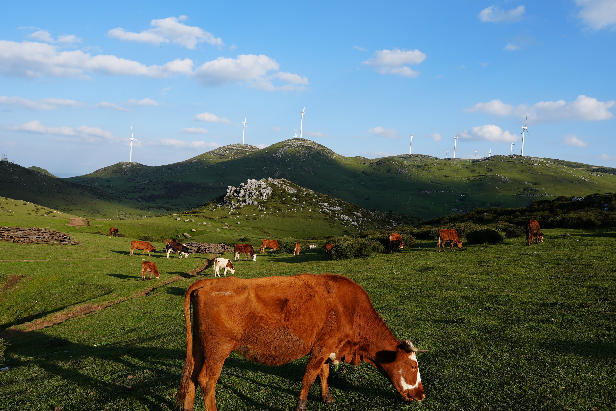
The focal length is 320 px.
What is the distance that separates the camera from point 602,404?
6422 millimetres

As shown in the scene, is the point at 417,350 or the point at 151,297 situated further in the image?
the point at 151,297

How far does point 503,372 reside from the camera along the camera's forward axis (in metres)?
7.91

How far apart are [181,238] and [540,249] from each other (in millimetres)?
54122

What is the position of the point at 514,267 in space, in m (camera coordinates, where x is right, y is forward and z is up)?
(13.56, 21.09, -4.09)

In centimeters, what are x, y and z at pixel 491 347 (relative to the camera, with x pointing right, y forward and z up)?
(536, 940, -417)

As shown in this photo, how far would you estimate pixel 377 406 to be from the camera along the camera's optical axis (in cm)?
683

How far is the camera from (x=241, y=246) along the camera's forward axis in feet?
126

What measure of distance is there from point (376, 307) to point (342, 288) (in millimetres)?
8949

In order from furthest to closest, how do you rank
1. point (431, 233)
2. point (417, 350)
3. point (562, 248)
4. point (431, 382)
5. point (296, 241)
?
point (296, 241), point (431, 233), point (562, 248), point (431, 382), point (417, 350)

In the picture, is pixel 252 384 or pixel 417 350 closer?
pixel 417 350

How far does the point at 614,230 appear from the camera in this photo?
1229 inches

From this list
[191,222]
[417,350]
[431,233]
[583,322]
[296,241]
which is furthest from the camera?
[191,222]

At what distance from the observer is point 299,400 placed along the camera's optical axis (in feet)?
20.9

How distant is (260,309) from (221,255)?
38403 mm

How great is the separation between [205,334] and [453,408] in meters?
5.25

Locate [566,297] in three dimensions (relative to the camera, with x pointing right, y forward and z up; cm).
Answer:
(1141, 1416, -406)

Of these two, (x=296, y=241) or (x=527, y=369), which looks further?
(x=296, y=241)

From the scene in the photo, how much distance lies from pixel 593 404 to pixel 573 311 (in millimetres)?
7090

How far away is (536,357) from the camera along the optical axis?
8.53 meters

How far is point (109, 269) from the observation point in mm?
28656

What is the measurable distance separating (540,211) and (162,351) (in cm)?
5486

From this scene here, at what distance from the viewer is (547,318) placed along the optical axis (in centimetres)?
1162
